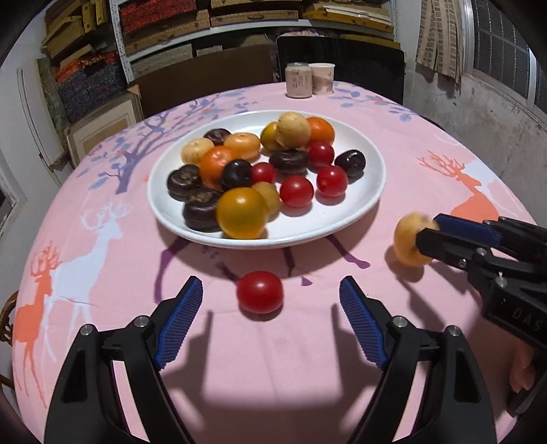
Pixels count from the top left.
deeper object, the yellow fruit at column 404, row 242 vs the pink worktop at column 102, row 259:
the pink worktop
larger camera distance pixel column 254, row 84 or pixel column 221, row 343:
pixel column 254, row 84
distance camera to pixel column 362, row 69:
40 inches
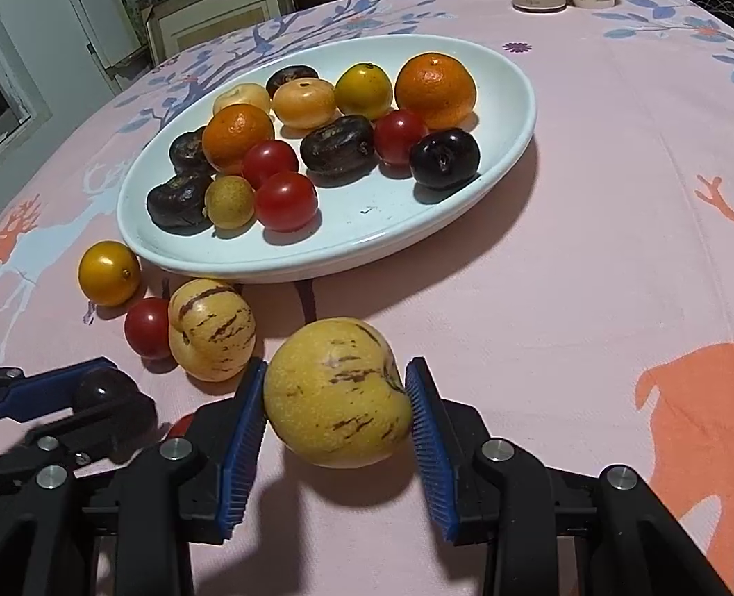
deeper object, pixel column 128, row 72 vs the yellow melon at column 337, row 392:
pixel column 128, row 72
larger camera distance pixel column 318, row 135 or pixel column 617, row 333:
pixel column 318, row 135
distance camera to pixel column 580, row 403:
5 inches
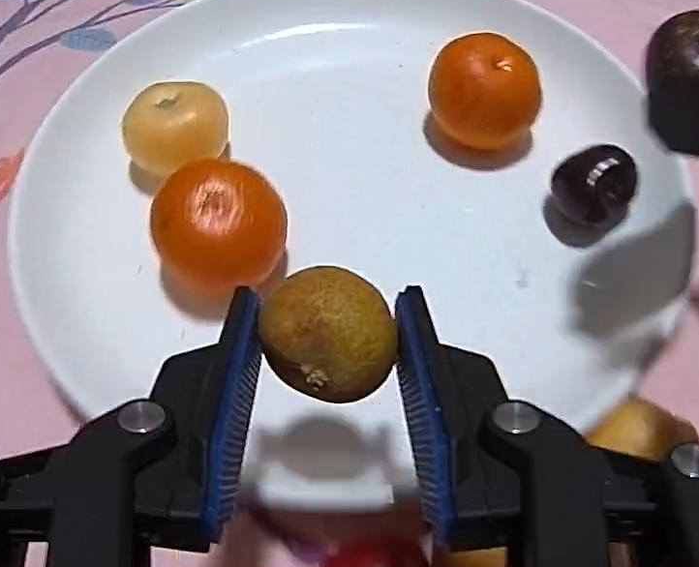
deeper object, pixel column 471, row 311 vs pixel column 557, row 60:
pixel column 557, row 60
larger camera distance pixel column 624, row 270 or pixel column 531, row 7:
pixel column 531, row 7
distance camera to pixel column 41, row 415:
7 inches
